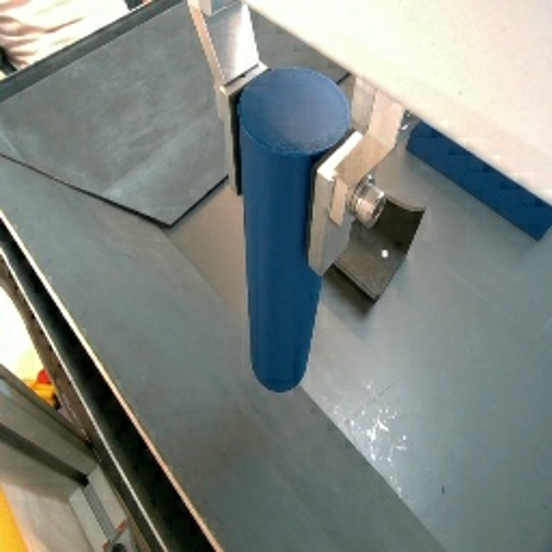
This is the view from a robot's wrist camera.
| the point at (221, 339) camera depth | 370 mm |
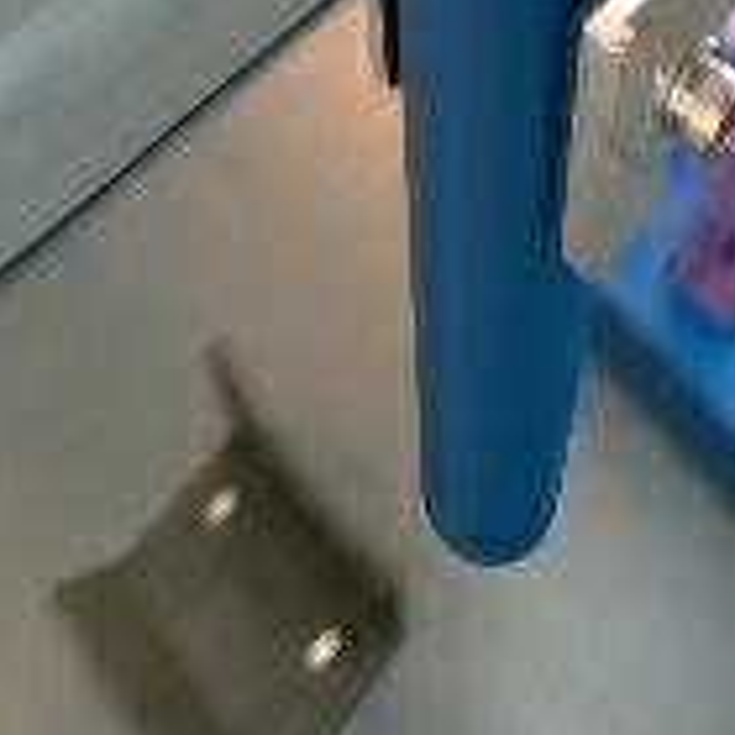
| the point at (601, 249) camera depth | 124 mm |
